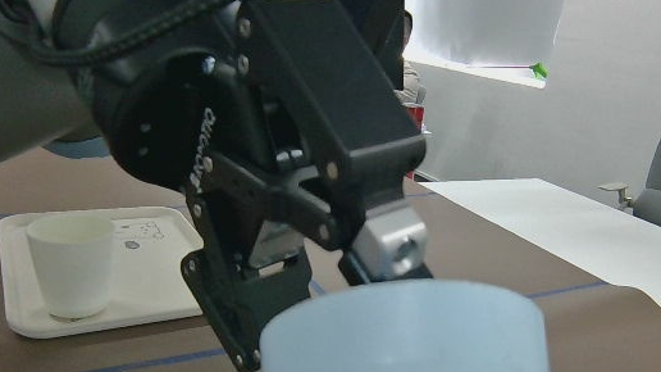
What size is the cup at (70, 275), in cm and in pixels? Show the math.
True span ~ 10.0 cm
Endpoints: (70, 213), (70, 318)
Span in the image = 318 - 213 = 105 px
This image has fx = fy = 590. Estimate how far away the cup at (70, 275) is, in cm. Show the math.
Distance from the camera = focal length * true span / span in the image = 590 * 10.0 / 105 = 56.2 cm
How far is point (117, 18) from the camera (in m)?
0.212
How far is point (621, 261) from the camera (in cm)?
121.4
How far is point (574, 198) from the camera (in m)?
1.642
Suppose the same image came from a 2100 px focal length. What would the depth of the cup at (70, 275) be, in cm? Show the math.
Distance from the camera = focal length * true span / span in the image = 2100 * 10.0 / 105 = 200.0 cm
